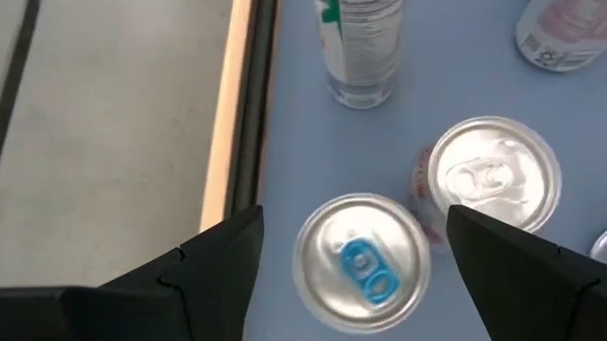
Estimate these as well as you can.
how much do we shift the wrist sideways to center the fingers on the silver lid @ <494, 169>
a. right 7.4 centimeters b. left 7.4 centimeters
a
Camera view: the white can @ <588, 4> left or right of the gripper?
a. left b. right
b
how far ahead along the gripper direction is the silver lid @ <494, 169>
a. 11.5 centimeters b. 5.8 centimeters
b
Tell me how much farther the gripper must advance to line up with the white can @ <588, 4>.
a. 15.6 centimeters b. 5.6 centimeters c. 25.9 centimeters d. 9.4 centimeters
a
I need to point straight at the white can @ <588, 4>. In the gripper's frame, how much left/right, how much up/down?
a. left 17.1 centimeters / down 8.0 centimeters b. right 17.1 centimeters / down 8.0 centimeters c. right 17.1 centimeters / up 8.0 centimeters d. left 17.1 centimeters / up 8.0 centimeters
c
